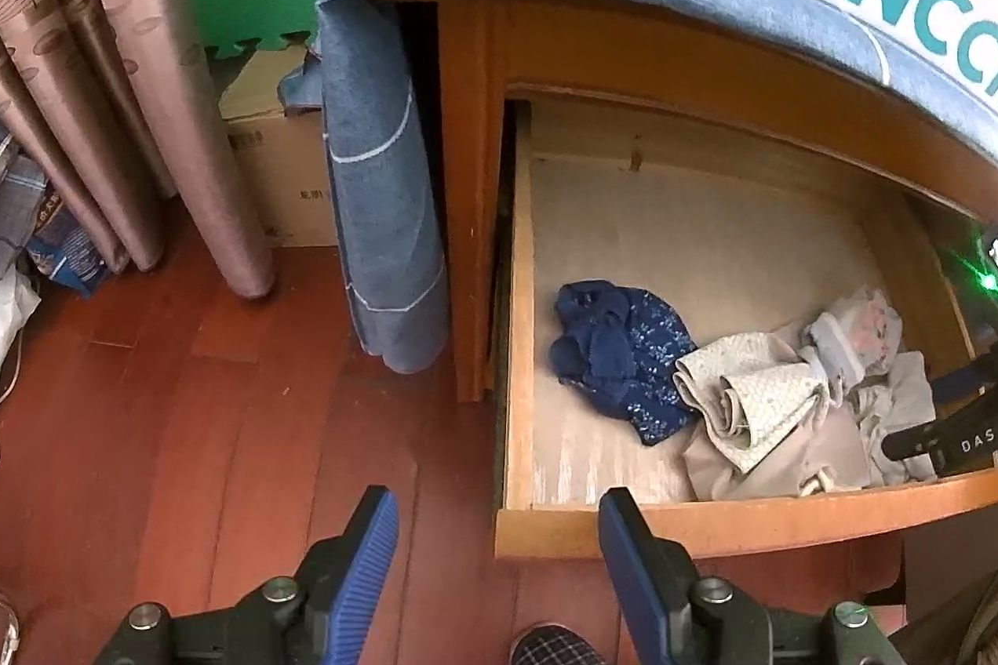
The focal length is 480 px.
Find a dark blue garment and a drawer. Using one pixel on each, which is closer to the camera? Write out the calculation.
Dark blue garment: at (620, 347), depth ≈ 26.0 cm
Drawer: at (746, 230), depth ≈ 34.9 cm
Depths: 26.0 < 34.9
Answer: dark blue garment
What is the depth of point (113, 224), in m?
0.515
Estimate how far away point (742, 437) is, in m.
0.233
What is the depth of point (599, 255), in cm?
32.7
